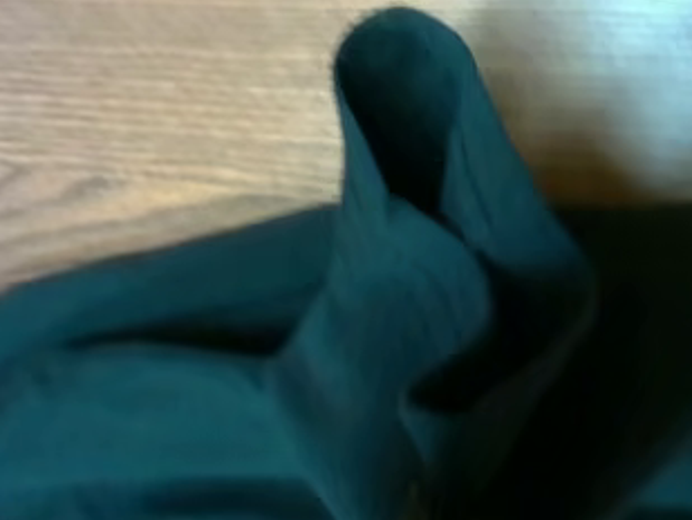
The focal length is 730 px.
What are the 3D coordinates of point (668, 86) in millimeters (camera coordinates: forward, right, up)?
(221, 104, 56)

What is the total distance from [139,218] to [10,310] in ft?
0.275

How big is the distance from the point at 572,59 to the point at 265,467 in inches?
8.18

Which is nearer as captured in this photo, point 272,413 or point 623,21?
point 623,21

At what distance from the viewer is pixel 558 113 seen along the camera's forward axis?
0.240 meters

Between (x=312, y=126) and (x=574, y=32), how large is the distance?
10.5 centimetres

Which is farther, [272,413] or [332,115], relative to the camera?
[272,413]

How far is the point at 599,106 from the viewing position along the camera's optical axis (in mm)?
233

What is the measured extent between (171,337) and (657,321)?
0.664 feet

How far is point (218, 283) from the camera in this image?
310 mm

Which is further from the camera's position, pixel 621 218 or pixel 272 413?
pixel 272 413

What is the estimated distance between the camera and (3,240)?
1.238ft

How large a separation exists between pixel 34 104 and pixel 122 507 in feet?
0.623

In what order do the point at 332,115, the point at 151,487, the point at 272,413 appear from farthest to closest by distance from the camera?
the point at 151,487
the point at 272,413
the point at 332,115

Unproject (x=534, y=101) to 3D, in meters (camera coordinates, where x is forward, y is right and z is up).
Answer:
(0.243, 0.065, 0.054)

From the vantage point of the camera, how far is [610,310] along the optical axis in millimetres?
230

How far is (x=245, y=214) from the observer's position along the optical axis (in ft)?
1.011

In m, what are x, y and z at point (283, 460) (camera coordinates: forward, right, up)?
(0.314, -0.025, -0.084)

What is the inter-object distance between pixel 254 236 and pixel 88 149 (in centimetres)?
9.5

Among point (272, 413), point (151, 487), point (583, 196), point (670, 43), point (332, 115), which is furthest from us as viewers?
point (151, 487)

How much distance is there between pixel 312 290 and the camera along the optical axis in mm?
290

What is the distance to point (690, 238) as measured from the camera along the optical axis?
0.222 meters

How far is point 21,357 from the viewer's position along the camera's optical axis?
0.367 metres
